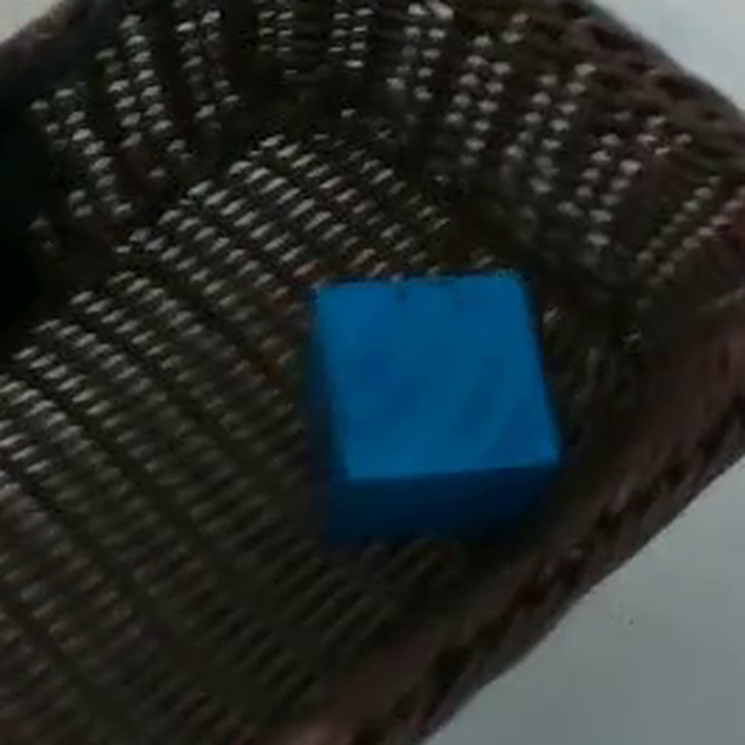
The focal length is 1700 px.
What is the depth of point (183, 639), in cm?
45.8
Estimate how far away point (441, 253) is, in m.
0.52
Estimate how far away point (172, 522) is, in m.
0.47
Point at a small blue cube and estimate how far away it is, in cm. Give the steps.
Pixel: (435, 424)
Edges: (423, 277), (442, 537)
Size in the image = √((442 − 423)² + (537 − 277)²) = 261 px
Physical size ≈ 7.1 cm
Distance from the camera = focal length × physical size / size in the image = 1700 × 7.1 / 261 = 46.2 cm
